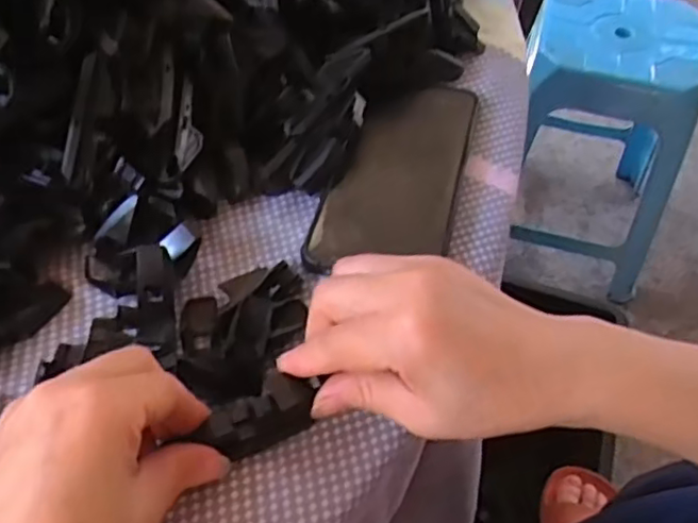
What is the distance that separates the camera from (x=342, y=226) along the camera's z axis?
36.8 centimetres

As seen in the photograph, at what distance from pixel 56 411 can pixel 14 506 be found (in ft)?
0.103

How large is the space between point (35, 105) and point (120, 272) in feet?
0.316

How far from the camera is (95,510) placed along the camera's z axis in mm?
222

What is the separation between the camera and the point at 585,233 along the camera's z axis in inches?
47.49

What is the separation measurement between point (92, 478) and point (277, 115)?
0.238 metres

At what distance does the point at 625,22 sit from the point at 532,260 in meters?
0.435

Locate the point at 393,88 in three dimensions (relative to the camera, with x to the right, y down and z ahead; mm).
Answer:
(27, -107, 417)

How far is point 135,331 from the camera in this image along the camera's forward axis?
0.337 metres

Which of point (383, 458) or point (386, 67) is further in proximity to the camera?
point (386, 67)

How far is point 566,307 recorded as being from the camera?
0.939 meters

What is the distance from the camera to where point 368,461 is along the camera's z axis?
311mm

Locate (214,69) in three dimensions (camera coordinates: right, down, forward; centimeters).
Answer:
(-7.6, -10.8, 37.8)

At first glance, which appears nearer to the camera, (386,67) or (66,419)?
(66,419)

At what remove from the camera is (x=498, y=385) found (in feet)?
0.850

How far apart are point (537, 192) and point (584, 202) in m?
0.083

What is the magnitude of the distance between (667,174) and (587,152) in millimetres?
335

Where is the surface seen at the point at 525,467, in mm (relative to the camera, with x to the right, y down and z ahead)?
(251, 293, 963)

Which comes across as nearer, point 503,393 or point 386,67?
point 503,393

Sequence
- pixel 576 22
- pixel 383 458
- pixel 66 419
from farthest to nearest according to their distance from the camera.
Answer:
pixel 576 22 > pixel 383 458 > pixel 66 419

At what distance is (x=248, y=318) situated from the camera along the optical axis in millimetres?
326

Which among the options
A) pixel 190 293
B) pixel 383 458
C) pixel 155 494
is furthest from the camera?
pixel 190 293

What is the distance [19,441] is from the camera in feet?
0.757
